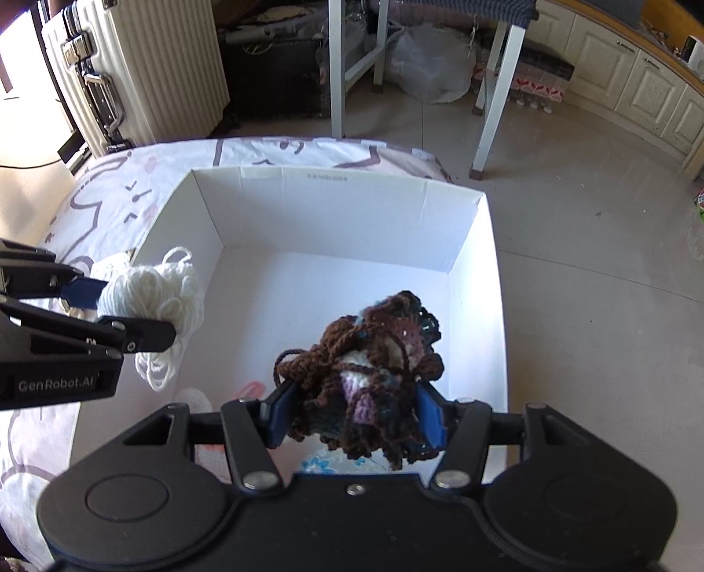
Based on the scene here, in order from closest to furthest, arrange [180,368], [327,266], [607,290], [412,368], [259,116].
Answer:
1. [412,368]
2. [180,368]
3. [327,266]
4. [607,290]
5. [259,116]

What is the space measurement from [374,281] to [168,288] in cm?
21.1

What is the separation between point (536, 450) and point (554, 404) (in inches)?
18.61

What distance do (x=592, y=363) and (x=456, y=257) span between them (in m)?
0.379

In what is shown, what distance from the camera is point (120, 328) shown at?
0.121m

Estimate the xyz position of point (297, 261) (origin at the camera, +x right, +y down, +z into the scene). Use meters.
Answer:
(-0.064, -0.046, 0.339)

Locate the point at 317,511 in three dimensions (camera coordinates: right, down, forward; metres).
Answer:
(-0.007, 0.036, 0.049)

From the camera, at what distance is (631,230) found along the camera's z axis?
0.637 m

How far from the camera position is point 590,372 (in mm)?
458

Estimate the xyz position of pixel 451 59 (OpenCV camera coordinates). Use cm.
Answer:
(27.2, -72.5, 73.8)

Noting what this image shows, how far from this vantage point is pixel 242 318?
307 mm

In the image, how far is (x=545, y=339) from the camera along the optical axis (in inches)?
19.22

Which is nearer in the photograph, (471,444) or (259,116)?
(471,444)

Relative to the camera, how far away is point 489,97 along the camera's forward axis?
60.1 cm

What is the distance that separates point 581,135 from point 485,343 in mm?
1146

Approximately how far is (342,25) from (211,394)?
0.651 m

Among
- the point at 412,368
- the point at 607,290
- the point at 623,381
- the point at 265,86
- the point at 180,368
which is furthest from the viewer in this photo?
the point at 265,86

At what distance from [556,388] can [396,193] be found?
16.12 inches

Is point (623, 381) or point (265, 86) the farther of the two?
point (265, 86)

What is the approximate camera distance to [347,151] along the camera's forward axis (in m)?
0.433

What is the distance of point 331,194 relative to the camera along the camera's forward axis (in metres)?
0.270

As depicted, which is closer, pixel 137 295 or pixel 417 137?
pixel 137 295

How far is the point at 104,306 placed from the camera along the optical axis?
135 mm
